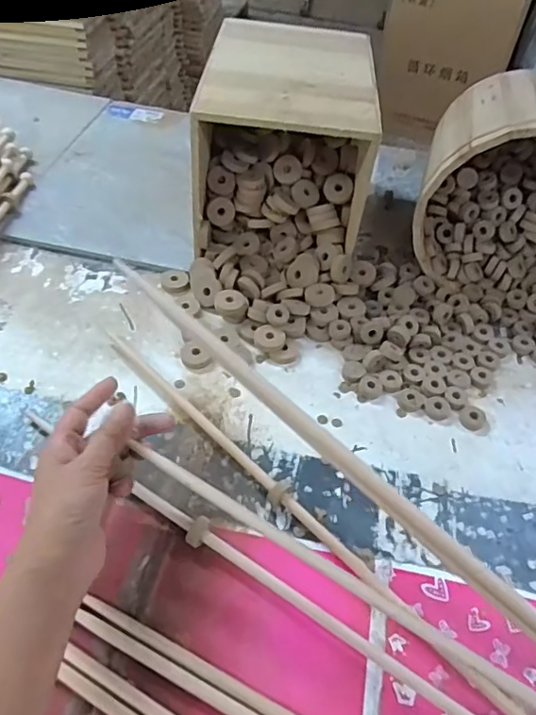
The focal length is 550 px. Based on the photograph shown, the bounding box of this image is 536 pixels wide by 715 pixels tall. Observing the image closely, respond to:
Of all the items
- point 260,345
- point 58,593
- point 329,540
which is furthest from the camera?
point 260,345

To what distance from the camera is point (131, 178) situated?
0.81 m

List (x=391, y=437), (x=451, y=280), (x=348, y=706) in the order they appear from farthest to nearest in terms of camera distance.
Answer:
1. (x=451, y=280)
2. (x=391, y=437)
3. (x=348, y=706)

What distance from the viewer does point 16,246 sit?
70.7cm

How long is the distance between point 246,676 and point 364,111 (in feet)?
1.79

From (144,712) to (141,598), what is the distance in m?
0.08

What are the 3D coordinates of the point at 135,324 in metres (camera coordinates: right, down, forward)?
(-0.155, -0.039, 0.637)

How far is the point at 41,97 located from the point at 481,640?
1.00m

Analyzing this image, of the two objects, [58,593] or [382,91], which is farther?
[382,91]

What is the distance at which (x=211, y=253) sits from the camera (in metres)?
0.69

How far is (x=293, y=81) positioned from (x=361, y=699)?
1.989 ft

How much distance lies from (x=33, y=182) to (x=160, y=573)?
1.943 ft

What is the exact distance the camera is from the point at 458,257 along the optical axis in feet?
2.24

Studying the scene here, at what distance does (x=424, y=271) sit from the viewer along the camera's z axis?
0.68 meters

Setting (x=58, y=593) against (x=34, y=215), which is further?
(x=34, y=215)

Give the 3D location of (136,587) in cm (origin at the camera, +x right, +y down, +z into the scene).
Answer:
(-10.7, 18.7, 44.4)

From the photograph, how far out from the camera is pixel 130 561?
45.7cm

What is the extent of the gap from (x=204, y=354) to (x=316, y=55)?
40.2 centimetres

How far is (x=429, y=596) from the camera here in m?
0.45

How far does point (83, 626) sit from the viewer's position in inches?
16.32

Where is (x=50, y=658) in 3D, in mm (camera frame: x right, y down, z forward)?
(-129, 179, 324)

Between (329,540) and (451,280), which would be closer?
(329,540)

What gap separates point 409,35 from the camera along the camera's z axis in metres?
1.95
